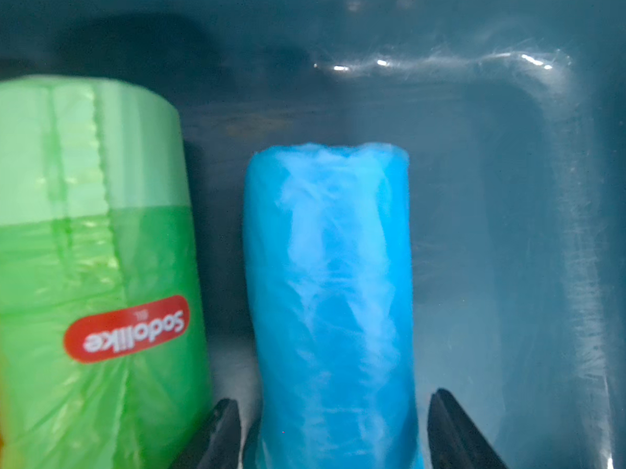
Give the horizontal offset in the image from the fingertips to the green roll at (83, 257). (Unit: centimeters)
4.9 cm to the left

Lining up with the blue roll at (326, 273) — what's the left/right and up/down move for the gripper, in centimeters?
0.0 cm to the left / 3.9 cm up

From the camera's perspective on the wrist, up or down to point at the green roll at (83, 257)?
up

How far does the camera sit from the green roll at (83, 257), in centimeters?
~7.0 cm

